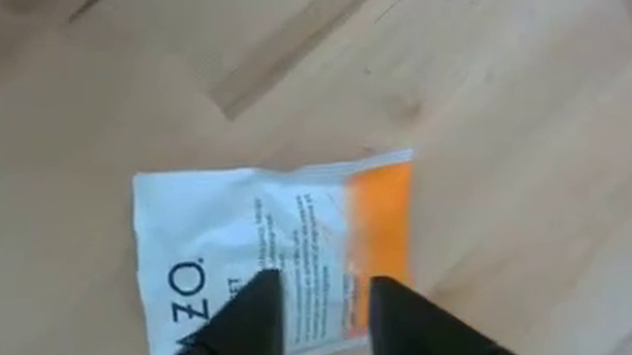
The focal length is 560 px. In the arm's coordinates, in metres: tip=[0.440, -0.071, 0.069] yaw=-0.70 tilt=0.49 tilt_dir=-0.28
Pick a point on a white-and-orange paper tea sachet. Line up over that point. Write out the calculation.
White-and-orange paper tea sachet: pixel (279, 255)
Spot straight below the gripper: (238, 243)
Error right in the image ≈ 0.012 m
Error up in the image ≈ -0.005 m
Image right, in the arm's axes = (cos(yaw), sin(yaw)) = (cos(-0.70), sin(-0.70)) = (0.765, -0.644)
Image up, in the arm's axes = (-sin(yaw), cos(yaw)) = (0.644, 0.765)
Move = error right * image right + error up * image up = 0.012 * (0.765, -0.644) + (-0.005) * (0.644, 0.765) = (0.006, -0.012) m
Goal = tip + move = (0.440, -0.071) + (0.006, -0.012) = (0.446, -0.083) m
Length of the move = sqrt(0.006^2 + (-0.012)^2) = 0.013 m
Lined up to begin with (within 0.02 m)? 0.013 < 0.02, so yes
